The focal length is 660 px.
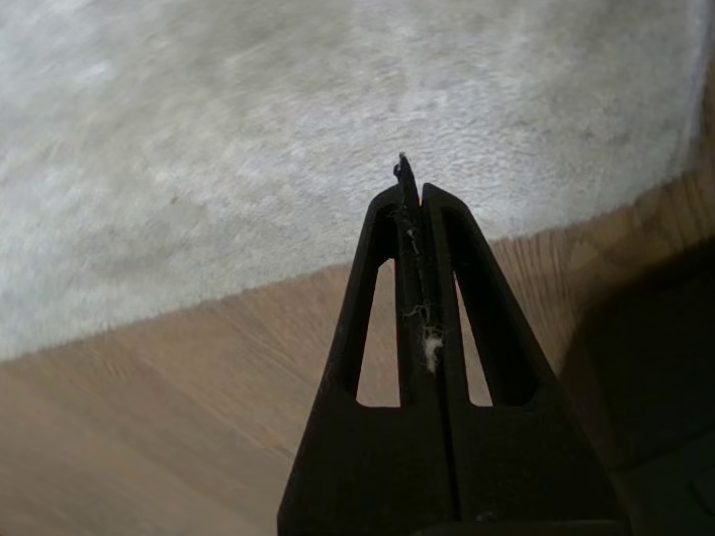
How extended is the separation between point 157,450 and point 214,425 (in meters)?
0.100

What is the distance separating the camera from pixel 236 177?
421mm

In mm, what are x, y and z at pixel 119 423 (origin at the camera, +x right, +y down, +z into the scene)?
(-257, 166, 710)

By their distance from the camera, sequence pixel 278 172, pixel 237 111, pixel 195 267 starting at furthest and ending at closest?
pixel 195 267 > pixel 278 172 > pixel 237 111

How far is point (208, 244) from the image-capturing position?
0.470m

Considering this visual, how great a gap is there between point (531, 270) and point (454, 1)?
0.261 meters

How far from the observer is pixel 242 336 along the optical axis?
585mm

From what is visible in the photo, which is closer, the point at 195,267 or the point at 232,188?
the point at 232,188

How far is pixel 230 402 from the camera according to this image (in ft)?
2.234

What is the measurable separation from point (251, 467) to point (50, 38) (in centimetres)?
60.2

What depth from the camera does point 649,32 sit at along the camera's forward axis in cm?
34.4

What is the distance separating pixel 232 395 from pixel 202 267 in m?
0.220

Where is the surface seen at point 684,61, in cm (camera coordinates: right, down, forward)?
(18.3, -11.6, 36.1)

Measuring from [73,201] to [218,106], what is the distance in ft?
0.433

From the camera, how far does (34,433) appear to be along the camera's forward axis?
0.726m

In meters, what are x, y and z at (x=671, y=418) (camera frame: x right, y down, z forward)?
(0.193, 0.093, 0.408)

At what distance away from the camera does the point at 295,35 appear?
1.120 ft

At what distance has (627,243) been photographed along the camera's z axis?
1.675 ft

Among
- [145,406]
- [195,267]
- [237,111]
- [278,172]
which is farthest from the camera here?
[145,406]

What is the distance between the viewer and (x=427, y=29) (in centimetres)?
34.1

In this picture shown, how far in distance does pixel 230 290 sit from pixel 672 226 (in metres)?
0.343

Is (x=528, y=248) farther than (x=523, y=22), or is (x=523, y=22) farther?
(x=528, y=248)
